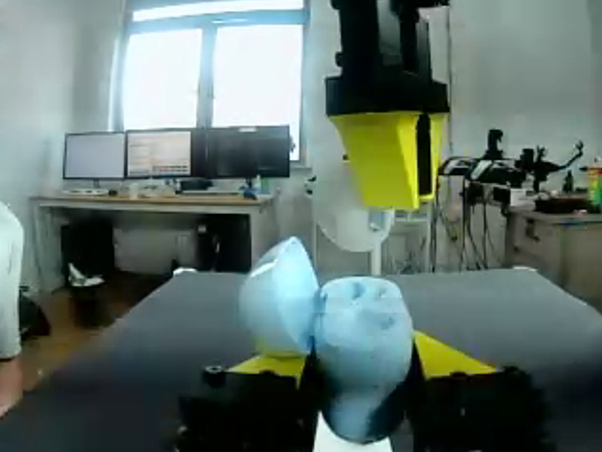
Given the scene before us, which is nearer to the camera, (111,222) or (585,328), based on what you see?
(585,328)

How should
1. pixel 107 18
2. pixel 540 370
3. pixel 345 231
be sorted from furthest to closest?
pixel 107 18
pixel 345 231
pixel 540 370

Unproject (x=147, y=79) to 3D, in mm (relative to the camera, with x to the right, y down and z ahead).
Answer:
(-1275, -1137, 2926)

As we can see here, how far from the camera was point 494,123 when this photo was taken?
256.6cm

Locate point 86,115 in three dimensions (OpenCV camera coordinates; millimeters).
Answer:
(-1758, -825, 2818)

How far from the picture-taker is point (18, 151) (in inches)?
84.82

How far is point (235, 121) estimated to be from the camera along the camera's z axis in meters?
2.923

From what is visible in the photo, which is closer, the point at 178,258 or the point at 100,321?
the point at 100,321

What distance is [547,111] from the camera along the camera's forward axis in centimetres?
248.0

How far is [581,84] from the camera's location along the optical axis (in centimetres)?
239.0

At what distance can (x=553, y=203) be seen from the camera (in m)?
1.439

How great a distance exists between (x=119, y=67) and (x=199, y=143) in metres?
1.155

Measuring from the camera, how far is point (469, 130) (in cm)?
260.4

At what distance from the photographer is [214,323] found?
52.4 centimetres

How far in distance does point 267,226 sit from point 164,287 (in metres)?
1.896

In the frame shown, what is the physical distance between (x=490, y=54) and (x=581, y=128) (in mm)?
936

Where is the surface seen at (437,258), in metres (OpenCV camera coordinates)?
(0.885, 0.224, 2.522)

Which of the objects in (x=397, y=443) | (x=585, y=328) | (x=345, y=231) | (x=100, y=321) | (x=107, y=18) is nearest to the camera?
(x=397, y=443)

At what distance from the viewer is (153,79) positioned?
292.3cm

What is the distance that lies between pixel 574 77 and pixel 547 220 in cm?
189.6

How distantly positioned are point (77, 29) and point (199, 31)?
1.022 meters

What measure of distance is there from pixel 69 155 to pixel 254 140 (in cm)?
138.5

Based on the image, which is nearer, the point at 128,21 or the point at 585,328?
the point at 585,328
